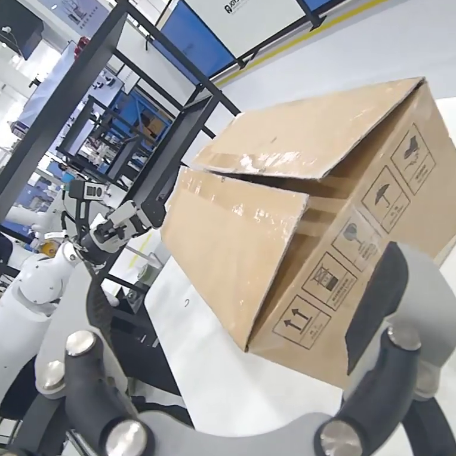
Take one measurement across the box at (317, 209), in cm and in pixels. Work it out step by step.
Real size: about 24.3 cm
Opposite edges: (224, 328), (420, 78)
Apparent size = sqrt((420 - 224)^2 + (328 - 78)^2) = 318 px
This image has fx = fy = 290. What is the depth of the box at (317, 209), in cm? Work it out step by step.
Distance from the camera = focal length * real size / apparent size = 290 * 24.3 / 318 = 22.2 cm
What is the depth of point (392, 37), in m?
1.75
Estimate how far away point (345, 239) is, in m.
0.21
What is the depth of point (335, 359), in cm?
24.6
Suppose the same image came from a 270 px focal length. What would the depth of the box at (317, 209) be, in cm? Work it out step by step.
Distance from the camera = focal length * real size / apparent size = 270 * 24.3 / 318 = 20.6 cm
